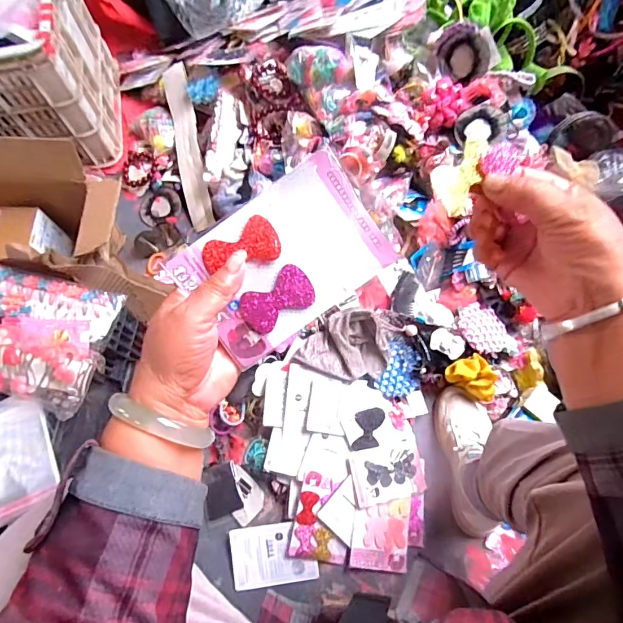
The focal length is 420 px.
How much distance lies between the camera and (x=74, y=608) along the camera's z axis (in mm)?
232

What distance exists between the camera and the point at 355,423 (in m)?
0.739

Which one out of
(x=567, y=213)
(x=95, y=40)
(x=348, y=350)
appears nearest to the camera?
(x=567, y=213)

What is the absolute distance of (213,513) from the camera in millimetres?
732

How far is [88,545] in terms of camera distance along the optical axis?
0.243m

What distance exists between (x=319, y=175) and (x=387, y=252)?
0.072 m

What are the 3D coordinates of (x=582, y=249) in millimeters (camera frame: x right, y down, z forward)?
(162, -37, 253)

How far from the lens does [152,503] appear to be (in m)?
0.257

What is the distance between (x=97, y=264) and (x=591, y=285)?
0.692 metres

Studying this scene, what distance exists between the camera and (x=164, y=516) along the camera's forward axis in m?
0.260

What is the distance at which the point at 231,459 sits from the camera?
76.7 centimetres

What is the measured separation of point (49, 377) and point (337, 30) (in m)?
0.837

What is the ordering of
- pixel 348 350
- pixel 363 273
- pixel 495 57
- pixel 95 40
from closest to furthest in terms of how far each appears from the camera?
1. pixel 363 273
2. pixel 348 350
3. pixel 495 57
4. pixel 95 40

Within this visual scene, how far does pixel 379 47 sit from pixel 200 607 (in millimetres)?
965

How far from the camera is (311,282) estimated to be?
302mm

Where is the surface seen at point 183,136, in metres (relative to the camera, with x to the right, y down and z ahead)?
(-0.288, -0.391, 0.942)

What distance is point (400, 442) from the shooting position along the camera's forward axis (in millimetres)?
745

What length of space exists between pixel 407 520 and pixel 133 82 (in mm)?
1153

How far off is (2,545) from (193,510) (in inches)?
6.92

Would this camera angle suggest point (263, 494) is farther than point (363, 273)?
Yes

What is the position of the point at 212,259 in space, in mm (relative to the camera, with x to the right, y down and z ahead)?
(-70, -37, 296)

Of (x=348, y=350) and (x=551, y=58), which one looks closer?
(x=348, y=350)

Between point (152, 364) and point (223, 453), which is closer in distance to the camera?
point (152, 364)
